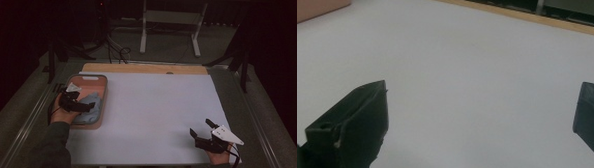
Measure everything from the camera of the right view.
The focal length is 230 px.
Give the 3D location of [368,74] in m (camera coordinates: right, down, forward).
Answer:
(-0.099, -0.013, 0.299)

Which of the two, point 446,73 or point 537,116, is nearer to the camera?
point 537,116

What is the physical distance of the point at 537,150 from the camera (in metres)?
0.202

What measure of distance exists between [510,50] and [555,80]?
0.288 feet

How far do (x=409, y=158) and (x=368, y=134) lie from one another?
132 millimetres

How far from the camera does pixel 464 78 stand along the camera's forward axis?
0.289 m

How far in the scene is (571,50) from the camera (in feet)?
1.129

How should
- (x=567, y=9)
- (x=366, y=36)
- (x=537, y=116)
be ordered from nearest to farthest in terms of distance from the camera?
(x=537, y=116)
(x=366, y=36)
(x=567, y=9)

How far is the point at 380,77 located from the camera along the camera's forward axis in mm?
294

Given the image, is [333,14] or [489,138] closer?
[489,138]

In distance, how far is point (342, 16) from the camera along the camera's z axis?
1.489 feet

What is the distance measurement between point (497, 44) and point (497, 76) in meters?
0.090

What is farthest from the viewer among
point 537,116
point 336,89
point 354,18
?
point 354,18

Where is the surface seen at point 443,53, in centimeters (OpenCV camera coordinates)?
(-0.3, -4.6, 33.9)

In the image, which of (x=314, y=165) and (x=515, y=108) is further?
(x=515, y=108)

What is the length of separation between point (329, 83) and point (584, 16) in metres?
1.792

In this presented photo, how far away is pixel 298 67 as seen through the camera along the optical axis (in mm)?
311

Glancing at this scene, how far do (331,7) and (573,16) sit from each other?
1.682m

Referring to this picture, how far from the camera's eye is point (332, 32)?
15.57 inches

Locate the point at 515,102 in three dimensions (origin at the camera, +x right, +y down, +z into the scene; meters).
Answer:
(0.080, 0.022, 0.252)

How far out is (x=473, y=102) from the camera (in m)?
0.253

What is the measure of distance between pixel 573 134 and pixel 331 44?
1.172 ft

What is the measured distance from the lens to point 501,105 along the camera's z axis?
24.9cm
